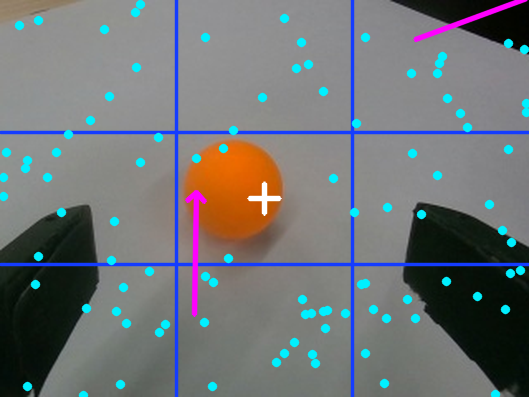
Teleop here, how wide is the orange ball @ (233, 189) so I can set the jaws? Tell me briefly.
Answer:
1.5 inches, roughly.
